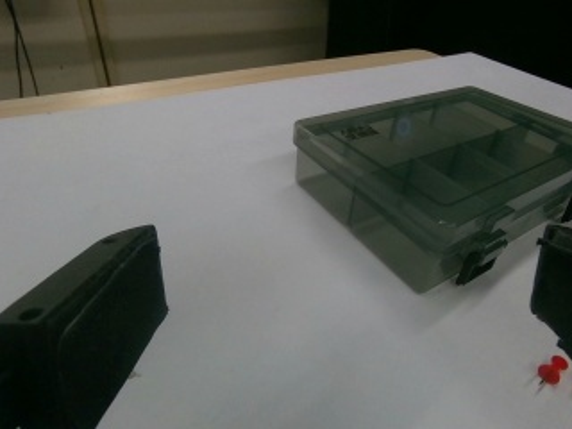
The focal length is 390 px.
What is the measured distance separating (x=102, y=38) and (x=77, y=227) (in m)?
1.32

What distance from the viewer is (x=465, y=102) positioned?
33.7 centimetres

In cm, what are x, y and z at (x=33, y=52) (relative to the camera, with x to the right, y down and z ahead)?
(-76.7, -49.2, 121.4)

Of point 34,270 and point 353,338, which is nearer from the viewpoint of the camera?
point 353,338

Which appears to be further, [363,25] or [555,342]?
[363,25]

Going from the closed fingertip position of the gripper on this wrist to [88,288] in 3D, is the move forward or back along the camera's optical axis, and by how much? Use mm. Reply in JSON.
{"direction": "back", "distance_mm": 47}

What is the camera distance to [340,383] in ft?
0.55

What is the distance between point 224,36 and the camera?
5.076ft

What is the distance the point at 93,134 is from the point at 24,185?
0.244 ft

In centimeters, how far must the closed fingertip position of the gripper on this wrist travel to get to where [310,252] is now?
11.6

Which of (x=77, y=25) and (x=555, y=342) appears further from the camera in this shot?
(x=77, y=25)

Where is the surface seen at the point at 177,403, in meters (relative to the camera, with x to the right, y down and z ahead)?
(-0.043, 0.075, 0.157)

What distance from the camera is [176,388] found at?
161 mm

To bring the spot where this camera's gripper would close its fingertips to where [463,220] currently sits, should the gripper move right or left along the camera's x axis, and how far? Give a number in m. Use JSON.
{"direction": "right", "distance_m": 0.070}

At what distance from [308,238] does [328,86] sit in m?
0.26

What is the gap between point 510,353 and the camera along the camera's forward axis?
18.1cm

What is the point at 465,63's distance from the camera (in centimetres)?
56.5

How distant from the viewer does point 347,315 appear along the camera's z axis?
0.19 meters

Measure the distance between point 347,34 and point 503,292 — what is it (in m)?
1.38

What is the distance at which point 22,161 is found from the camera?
28.2 cm

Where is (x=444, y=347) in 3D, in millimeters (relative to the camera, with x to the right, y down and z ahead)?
(76, 64, 182)

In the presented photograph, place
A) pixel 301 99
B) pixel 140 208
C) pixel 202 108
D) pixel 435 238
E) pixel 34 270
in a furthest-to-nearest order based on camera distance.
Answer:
pixel 301 99, pixel 202 108, pixel 140 208, pixel 34 270, pixel 435 238

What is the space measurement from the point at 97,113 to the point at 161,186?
0.13 m

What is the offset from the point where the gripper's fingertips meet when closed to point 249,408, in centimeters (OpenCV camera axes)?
(-3.1, 7.1, 4.3)

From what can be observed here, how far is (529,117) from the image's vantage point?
0.973ft

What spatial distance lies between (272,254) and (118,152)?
0.16 meters

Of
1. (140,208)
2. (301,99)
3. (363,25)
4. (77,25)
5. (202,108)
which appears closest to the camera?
(140,208)
